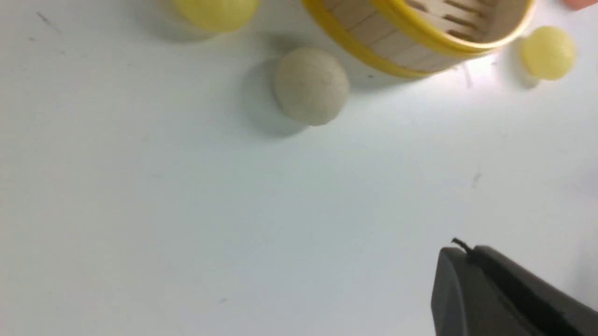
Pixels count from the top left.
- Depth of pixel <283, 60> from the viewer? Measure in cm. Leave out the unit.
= 27.8
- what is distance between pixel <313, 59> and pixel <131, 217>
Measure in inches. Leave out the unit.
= 5.8
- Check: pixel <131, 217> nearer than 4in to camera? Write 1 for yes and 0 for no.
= 0
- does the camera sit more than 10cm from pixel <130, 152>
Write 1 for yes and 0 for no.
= 1
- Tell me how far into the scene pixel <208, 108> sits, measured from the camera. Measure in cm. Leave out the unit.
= 26.5
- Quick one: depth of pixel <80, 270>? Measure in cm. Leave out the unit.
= 22.1
